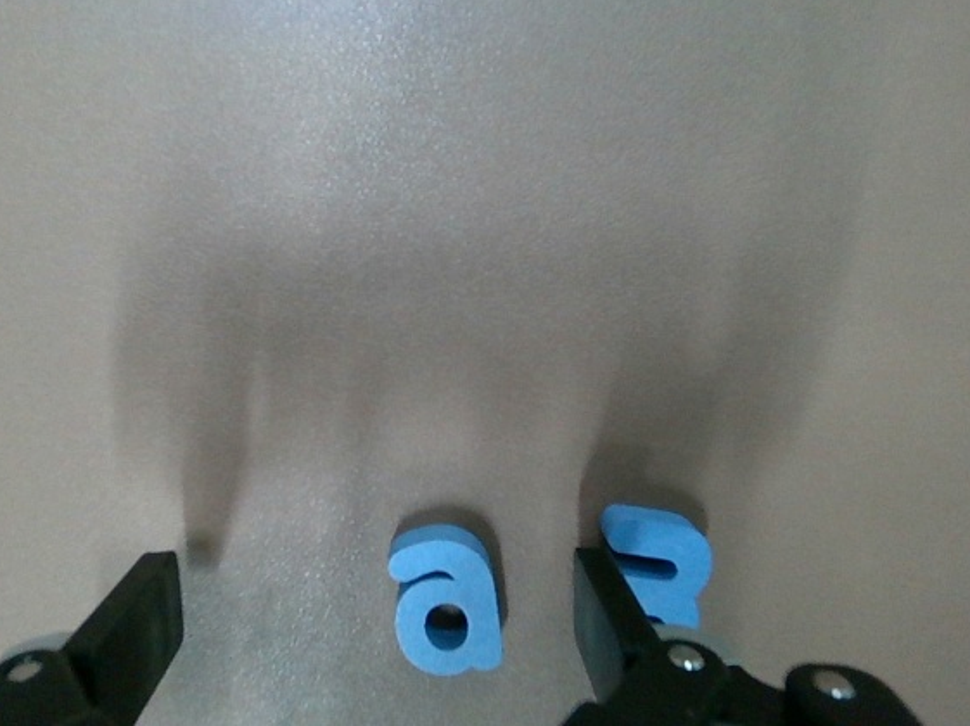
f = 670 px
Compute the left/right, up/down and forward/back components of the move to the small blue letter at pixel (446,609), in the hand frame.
Right: 0.016 m / down: 0.009 m / back: 0.009 m
